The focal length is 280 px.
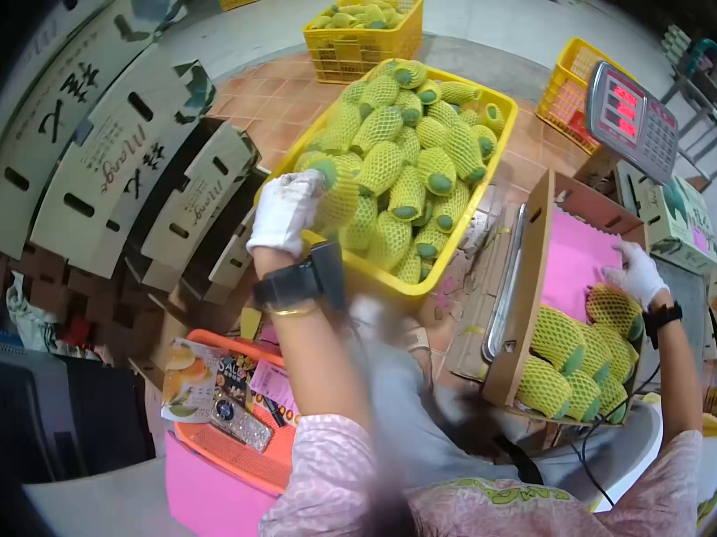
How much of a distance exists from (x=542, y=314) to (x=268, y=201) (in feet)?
1.31

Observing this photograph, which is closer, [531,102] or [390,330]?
[390,330]

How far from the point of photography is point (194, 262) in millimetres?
641

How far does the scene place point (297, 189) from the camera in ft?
0.81

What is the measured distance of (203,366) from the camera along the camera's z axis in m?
0.53

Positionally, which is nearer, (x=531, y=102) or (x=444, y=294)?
(x=444, y=294)

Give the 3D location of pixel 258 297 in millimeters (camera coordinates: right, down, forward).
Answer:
(-95, 27, 248)

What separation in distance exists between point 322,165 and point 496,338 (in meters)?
0.39

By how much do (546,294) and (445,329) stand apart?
30.5 cm

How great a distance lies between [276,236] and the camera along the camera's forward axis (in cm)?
24.4

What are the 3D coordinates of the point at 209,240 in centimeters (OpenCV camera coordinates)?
(-39.2, -7.3, 64.0)

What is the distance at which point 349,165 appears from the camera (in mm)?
512

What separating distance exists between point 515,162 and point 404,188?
0.60 m

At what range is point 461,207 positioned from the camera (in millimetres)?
483

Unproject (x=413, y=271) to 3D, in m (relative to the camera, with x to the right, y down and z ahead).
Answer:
(0.107, 0.006, 0.534)

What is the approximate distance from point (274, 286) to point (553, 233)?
52.8cm

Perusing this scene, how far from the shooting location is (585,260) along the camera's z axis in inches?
16.36

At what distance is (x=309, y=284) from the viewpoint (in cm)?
27.2

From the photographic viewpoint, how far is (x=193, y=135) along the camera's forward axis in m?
0.43

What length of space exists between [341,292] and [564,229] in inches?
18.98
